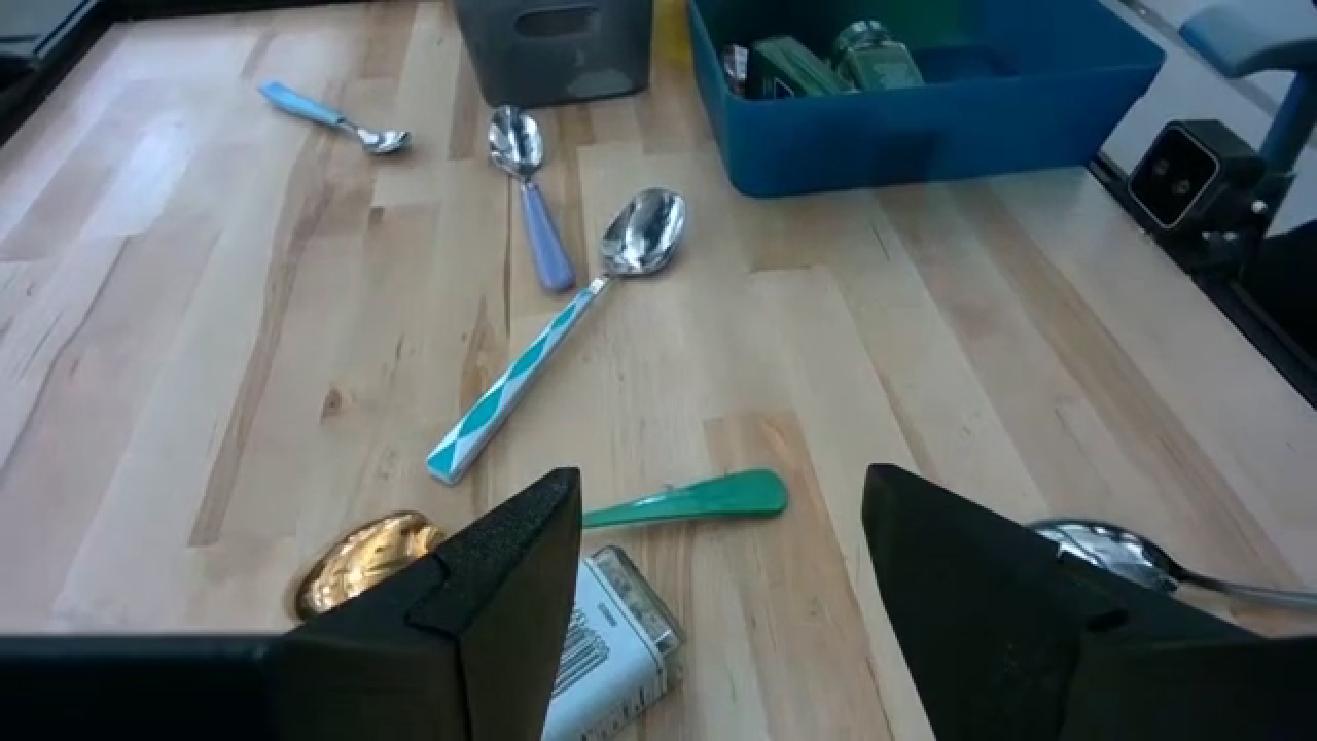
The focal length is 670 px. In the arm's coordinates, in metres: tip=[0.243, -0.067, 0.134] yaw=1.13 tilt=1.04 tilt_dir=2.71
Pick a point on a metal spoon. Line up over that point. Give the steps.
Metal spoon: pixel (643, 237)
Spot straight below the gripper: (705, 716)
Gap right in the picture ~ -0.024 m
Gap up in the picture ~ 0.234 m
Picture right, in the arm's axes = (cos(yaw), sin(yaw)) = (cos(1.13), sin(1.13)) = (0.427, 0.904)
Picture up, in the arm's axes = (-sin(yaw), cos(yaw)) = (-0.904, 0.427)
Move = gap right * picture right + gap up * picture up = -0.024 * (0.427, 0.904) + 0.234 * (-0.904, 0.427) = (-0.222, 0.078) m
Target = tip + move = (0.243, -0.067) + (-0.222, 0.078) = (0.021, 0.011) m
Length of the move = sqrt((-0.222)**2 + 0.078**2) = 0.235 m
Lined up before moving (within 0.02 m)? 0.235 >= 0.02, so no
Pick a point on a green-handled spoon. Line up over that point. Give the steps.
Green-handled spoon: pixel (737, 495)
Spot straight below the gripper: (705, 716)
Gap right in the picture ~ 0.017 m
Gap up in the picture ~ 0.081 m
Picture right, in the arm's axes = (cos(yaw), sin(yaw)) = (cos(1.13), sin(1.13)) = (0.427, 0.904)
Picture up, in the arm's axes = (-sin(yaw), cos(yaw)) = (-0.904, 0.427)
Move = gap right * picture right + gap up * picture up = 0.017 * (0.427, 0.904) + 0.081 * (-0.904, 0.427) = (-0.066, 0.050) m
Target = tip + move = (0.243, -0.067) + (-0.066, 0.050) = (0.177, -0.017) m
Length of the move = sqrt((-0.066)**2 + 0.050**2) = 0.083 m
Lined up before moving (within 0.02 m)? 0.083 >= 0.02, so no
